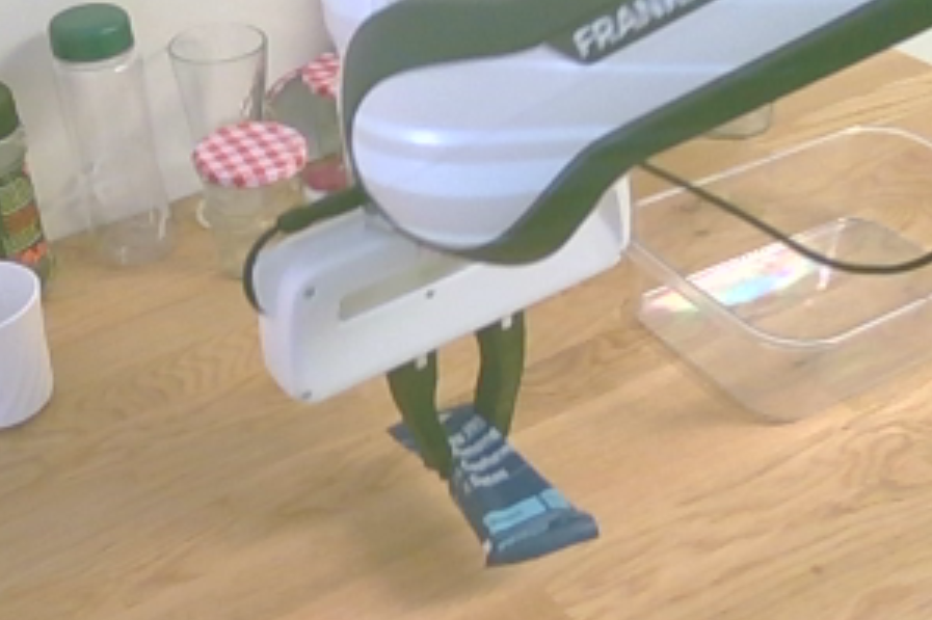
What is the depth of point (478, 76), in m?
0.380
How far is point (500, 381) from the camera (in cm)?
65.3
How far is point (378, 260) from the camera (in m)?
0.564
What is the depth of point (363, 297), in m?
0.573
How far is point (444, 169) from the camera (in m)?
0.397
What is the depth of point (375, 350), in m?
0.590
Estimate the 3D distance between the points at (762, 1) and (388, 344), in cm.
29.5
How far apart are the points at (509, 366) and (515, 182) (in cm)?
27.2
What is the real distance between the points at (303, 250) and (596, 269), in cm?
16.8
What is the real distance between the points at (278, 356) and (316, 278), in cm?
4.6
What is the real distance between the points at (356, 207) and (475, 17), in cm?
18.7
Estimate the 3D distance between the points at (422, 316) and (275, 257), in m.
0.083
